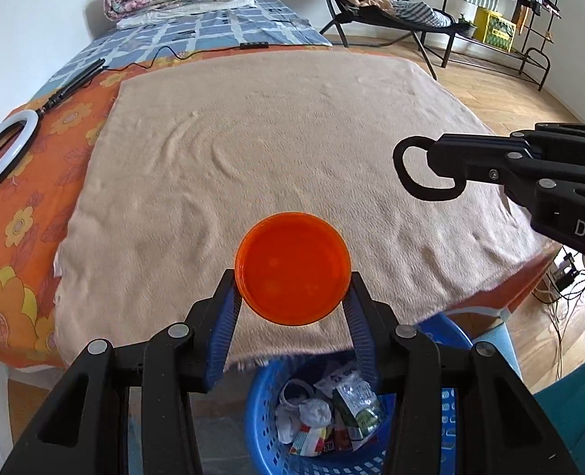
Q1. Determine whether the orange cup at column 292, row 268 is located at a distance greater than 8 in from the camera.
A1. no

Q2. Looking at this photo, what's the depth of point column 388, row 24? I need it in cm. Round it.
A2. 83 cm

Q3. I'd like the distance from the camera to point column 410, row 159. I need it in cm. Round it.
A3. 32 cm

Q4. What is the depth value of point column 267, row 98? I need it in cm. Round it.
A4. 38 cm

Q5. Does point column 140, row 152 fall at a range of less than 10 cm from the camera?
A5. no

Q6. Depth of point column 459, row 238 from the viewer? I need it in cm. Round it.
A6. 26 cm

